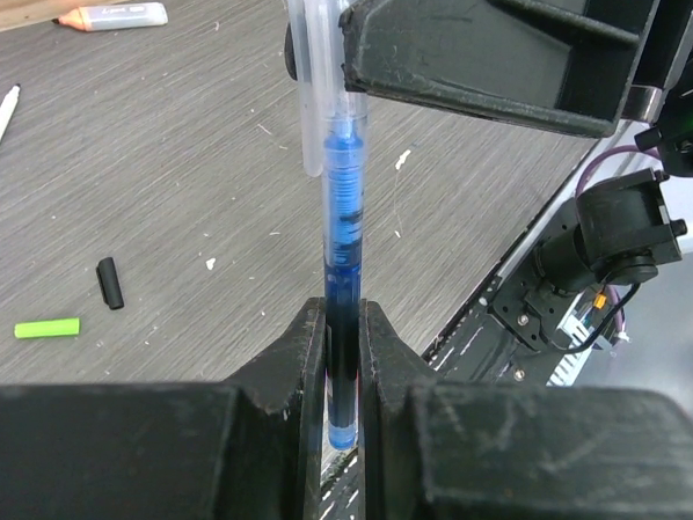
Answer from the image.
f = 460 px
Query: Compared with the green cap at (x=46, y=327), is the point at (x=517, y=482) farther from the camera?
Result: No.
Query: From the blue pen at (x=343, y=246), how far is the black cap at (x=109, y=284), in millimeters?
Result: 309
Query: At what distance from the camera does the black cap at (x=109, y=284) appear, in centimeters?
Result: 35.6
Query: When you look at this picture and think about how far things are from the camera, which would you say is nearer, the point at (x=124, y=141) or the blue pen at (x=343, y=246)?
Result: blue pen at (x=343, y=246)
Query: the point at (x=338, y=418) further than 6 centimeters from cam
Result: Yes.
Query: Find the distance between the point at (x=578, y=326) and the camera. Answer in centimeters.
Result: 48.8
